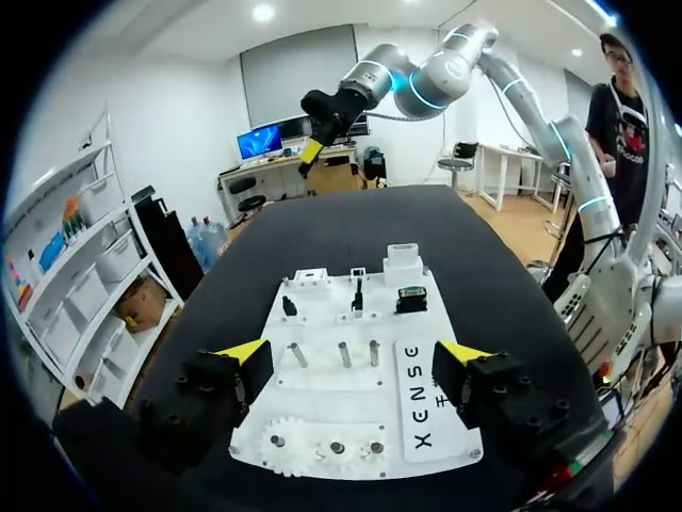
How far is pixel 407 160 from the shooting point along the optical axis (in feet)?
9.20

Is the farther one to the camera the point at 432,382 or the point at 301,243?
the point at 301,243

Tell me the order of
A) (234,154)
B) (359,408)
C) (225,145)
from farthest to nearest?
(234,154)
(225,145)
(359,408)

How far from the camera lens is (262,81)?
2302mm

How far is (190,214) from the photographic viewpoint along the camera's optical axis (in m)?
1.85

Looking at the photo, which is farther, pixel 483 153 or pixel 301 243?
pixel 483 153

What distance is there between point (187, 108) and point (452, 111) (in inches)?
128.17

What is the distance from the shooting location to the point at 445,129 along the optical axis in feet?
8.10

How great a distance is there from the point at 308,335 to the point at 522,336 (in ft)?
0.95

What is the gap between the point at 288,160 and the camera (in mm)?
2341

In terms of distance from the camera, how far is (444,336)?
249 mm

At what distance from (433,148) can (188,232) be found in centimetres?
310.8

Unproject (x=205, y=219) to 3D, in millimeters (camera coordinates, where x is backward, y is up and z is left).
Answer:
(-1765, 391, 1376)

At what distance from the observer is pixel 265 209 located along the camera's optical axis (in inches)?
30.69

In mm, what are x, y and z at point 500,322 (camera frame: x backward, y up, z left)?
(-250, -85, -203)

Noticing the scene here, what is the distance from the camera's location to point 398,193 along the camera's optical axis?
0.73m

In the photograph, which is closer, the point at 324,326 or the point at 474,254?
the point at 324,326

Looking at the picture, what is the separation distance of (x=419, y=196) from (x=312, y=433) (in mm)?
691

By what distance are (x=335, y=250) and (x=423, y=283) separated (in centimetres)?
20.1

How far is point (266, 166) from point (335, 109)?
93.01 inches

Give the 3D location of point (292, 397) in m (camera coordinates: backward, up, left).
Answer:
(-0.204, -0.147, 0.064)

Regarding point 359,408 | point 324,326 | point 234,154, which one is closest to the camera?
point 359,408

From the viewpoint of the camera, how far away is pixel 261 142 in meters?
2.55
